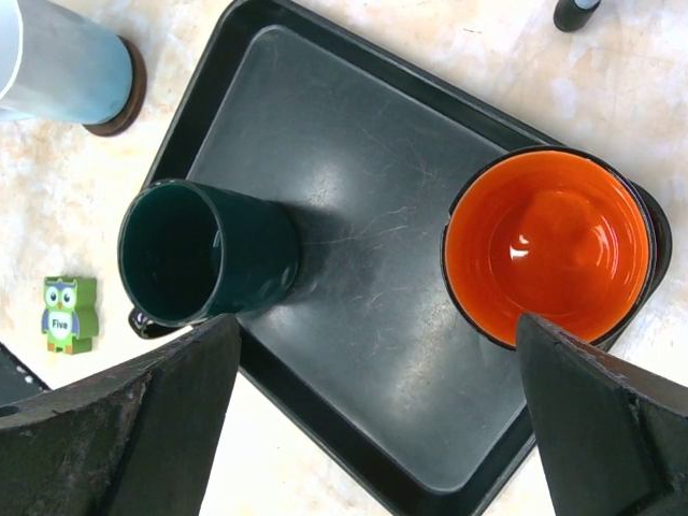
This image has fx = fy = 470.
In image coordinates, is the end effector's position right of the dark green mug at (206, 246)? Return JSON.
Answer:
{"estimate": true}
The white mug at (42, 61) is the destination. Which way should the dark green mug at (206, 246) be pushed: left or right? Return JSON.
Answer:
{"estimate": "left"}
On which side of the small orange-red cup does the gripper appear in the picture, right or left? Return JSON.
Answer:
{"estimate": "left"}
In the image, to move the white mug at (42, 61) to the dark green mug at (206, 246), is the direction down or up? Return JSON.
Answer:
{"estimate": "down"}
